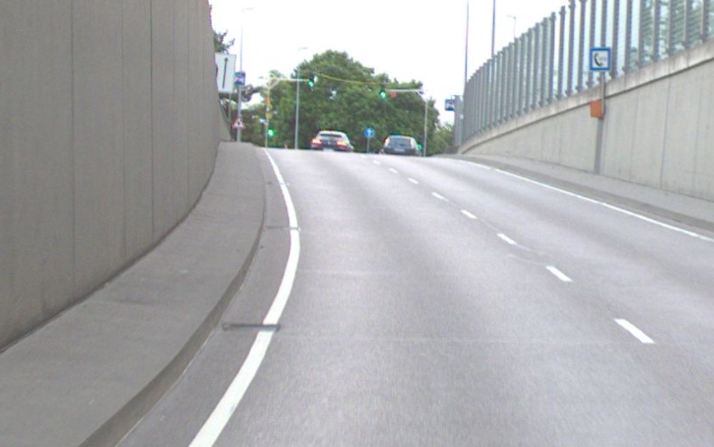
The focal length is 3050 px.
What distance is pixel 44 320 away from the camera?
2065cm

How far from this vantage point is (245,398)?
19254 millimetres

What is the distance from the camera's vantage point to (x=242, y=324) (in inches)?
1014

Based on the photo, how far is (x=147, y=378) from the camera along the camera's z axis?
18708 mm

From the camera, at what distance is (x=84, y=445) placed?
14.8 m

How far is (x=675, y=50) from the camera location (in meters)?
69.1

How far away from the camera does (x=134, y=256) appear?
27.5 meters

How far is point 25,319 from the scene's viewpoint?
64.4 ft
